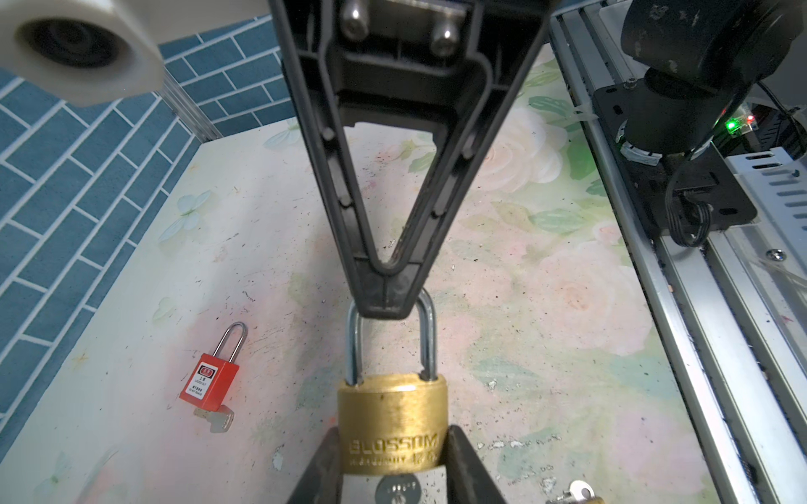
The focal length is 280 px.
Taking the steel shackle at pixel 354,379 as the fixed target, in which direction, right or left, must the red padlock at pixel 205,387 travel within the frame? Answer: right
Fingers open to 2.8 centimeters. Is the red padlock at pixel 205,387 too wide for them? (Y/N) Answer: Y
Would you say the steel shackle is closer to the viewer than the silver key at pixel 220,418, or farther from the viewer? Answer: closer
